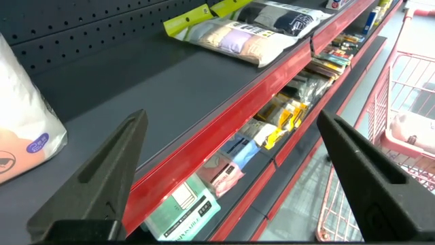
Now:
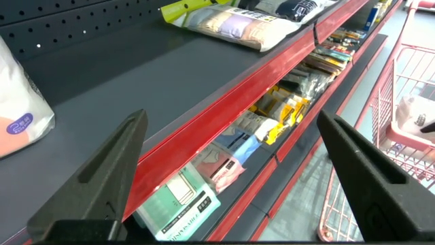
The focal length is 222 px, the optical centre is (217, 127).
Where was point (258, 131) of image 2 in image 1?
[257, 136]
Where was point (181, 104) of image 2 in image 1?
[184, 121]
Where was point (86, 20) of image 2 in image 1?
[92, 35]
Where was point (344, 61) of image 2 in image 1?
[342, 65]
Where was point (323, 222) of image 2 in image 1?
[321, 224]
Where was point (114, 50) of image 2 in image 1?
[119, 64]
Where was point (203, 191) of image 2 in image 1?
[204, 196]
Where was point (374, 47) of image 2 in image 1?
[374, 49]
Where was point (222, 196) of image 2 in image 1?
[222, 200]
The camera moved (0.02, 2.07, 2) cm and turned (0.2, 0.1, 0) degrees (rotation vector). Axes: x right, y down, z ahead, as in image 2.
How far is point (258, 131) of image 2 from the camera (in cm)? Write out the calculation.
Same point in image 1: (257, 136)
Lens distortion: small
Corrected for the turn = (257, 136) rotated by (-0.2, -0.1, 0) degrees = (257, 137)
Parallax in y = 137 − 131 = 6 px, too small to triangulate
Estimated depth ≈ 76.5 cm
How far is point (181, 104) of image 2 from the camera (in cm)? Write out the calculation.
Same point in image 1: (184, 121)
Lens distortion: small
Corrected for the turn = (184, 121) rotated by (-0.2, -0.1, 0) degrees = (184, 122)
Parallax in y = 122 − 104 = 18 px
Pixels from centre = 122 − 127 = -5 px
Depth = (focal length × move down − pixels from centre × move ahead) ÷ parallax = (222 × 2.07 − (-5) × 2) ÷ 18 = (459.54 − (-10)) ÷ 18 = 469.54 ÷ 18 = 26.1 cm
